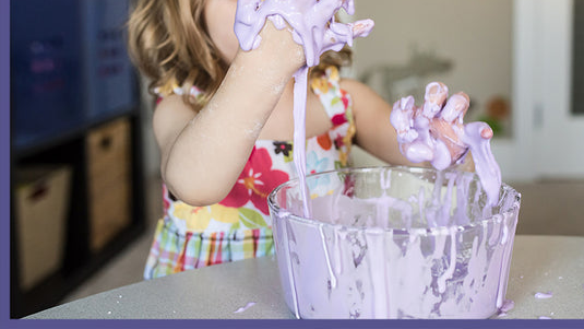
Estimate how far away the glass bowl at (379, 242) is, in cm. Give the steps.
Edges: (272, 236), (515, 236)
Real size ≈ 20.3 cm
Size in pixels = 515 − 272 = 243 px
Focal length ≈ 750 px
Distance = focal length × real size / size in pixels = 750 × 20.3 / 243 = 62.7 cm
